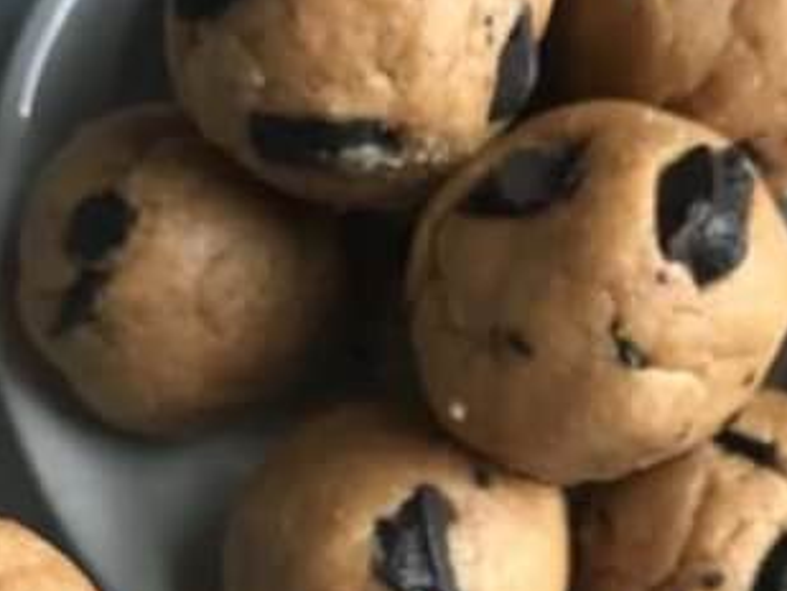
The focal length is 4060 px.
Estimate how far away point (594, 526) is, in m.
0.438
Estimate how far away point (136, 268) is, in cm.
42.5
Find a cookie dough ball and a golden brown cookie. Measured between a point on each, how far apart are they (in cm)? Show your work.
Cookie dough ball: pixel (362, 8), depth ≈ 40.2 cm
Golden brown cookie: pixel (602, 291), depth ≈ 39.9 cm
Difference in the image plane ≈ 3.7 cm
Depth difference = 40.2 − 39.9 = 0.3 cm
Total distance = √(difference in the image plane² + depth difference²) = √(3.7² + 0.3²) = 3.7 cm
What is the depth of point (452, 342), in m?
0.409
